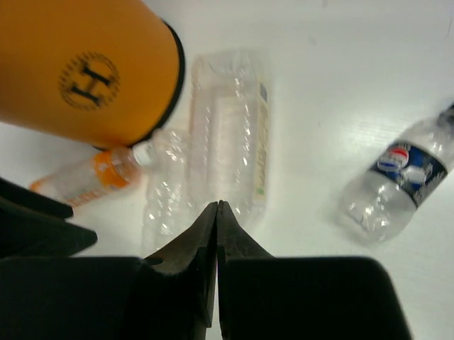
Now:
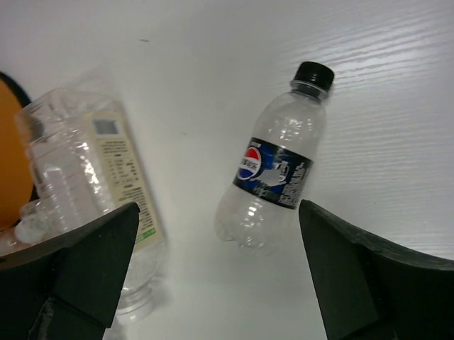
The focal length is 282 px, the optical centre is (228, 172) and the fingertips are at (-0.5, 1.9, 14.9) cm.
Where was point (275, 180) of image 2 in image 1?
[418, 177]
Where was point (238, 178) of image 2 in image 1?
[378, 167]
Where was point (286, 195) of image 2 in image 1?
[420, 194]
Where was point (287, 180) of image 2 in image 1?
[426, 182]
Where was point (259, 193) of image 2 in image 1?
[400, 182]
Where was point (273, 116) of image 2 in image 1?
[426, 131]
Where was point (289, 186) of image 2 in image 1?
[425, 188]
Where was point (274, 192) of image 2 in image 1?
[413, 187]
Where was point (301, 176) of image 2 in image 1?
[435, 183]
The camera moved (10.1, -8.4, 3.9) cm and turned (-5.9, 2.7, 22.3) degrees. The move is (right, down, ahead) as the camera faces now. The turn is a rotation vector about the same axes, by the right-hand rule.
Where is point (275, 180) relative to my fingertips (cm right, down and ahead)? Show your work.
Match in image 1: (418, 177)
Lens distortion: small
With the camera's turn undone = (418, 177) rotated by (5.9, -2.7, -22.3) degrees = (385, 80)
Shift in x = 385 - 275 = 110 px
Pixels from centre = 385 - 228 = 157 px
Depth = (focal length · move right - pixels from centre · move ahead) / shift = (282 · 10.1 - 157 · 3.9) / 110 = (2848.2 - 612.3) / 110 = 2235.9 / 110 = 20.3 cm
Right of the camera = (x - centre x) · depth / focal length = (275 - 228) · 20.3 / 282 = 3.4 cm
Down from the camera = (y - centre y) · depth / focal length = (180 - 172) · 20.3 / 282 = 0.6 cm
From the fingertips = (right, down, depth) - fingertips = (3.4, 0.6, 20.3) - (-0.5, 1.9, 14.9) = (3.9, -1.3, 5.4) cm
Between the fingers? no
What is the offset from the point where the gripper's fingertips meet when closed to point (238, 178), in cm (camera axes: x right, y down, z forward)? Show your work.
Match in image 1: (378, 167)
Lens distortion: small
With the camera's turn undone = (378, 167) rotated by (5.9, -2.7, -22.3) degrees = (346, 85)
Shift in x = 346 - 238 = 108 px
Pixels from centre = 346 - 228 = 118 px
Depth = (focal length · move right - pixels from centre · move ahead) / shift = (282 · 10.1 - 118 · 3.9) / 108 = (2848.2 - 460.2) / 108 = 2388 / 108 = 22.1 cm
Right of the camera = (x - centre x) · depth / focal length = (238 - 228) · 22.1 / 282 = 0.8 cm
Down from the camera = (y - centre y) · depth / focal length = (178 - 172) · 22.1 / 282 = 0.5 cm
From the fingertips = (right, down, depth) - fingertips = (0.8, 0.5, 22.1) - (-0.5, 1.9, 14.9) = (1.3, -1.4, 7.2) cm
Between the fingers? no
